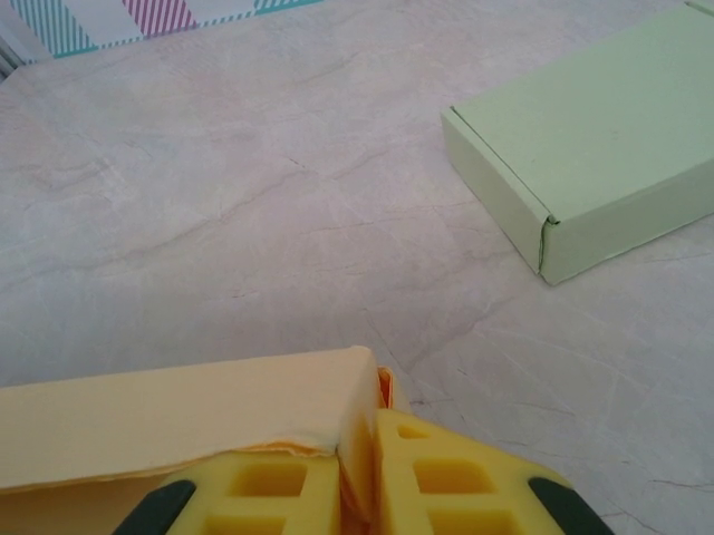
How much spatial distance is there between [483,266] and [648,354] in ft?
0.27

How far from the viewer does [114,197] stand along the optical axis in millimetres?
361

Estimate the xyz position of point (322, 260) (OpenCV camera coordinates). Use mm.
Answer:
(-17, -5, 260)

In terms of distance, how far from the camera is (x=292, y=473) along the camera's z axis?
7.0 cm

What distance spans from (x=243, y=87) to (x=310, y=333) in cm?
27.9

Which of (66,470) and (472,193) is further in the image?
(472,193)

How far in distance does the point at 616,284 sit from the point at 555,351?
0.148 feet

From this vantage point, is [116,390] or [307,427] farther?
[116,390]

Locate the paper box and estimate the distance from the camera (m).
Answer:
(167, 412), 0.096 m

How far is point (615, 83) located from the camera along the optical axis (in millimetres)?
219

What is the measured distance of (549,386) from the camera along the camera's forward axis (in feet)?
0.61

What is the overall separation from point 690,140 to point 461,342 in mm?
132

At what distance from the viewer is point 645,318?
0.624 ft

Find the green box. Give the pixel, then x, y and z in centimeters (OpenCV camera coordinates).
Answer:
(602,145), at (11.5, -5.7, 19.9)

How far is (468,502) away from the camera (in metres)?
0.06

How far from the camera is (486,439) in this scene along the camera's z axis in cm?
18.0

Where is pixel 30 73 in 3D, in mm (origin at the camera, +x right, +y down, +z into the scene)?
(-441, -269, 596)

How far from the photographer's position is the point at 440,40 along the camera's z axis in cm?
36.2

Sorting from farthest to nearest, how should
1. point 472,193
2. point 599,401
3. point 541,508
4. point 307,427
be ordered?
point 472,193
point 599,401
point 307,427
point 541,508
